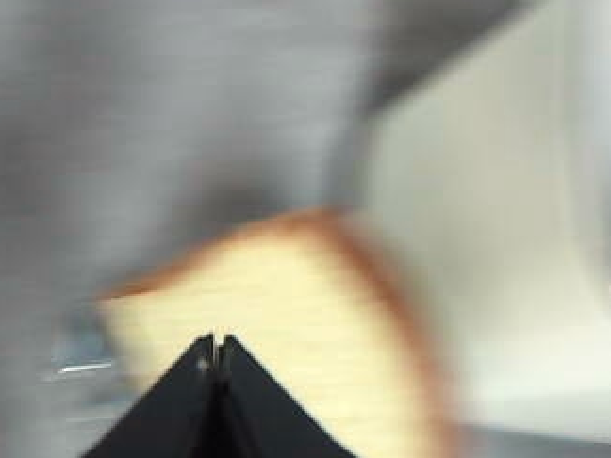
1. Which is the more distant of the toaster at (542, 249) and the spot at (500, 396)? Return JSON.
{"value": "spot at (500, 396)"}
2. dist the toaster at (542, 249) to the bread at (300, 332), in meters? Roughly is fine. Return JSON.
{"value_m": 0.08}
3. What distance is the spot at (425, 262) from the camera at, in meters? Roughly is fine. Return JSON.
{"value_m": 0.32}
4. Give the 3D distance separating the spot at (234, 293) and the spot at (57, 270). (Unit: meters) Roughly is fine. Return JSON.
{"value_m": 0.12}
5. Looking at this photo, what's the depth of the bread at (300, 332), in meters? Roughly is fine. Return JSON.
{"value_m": 0.27}
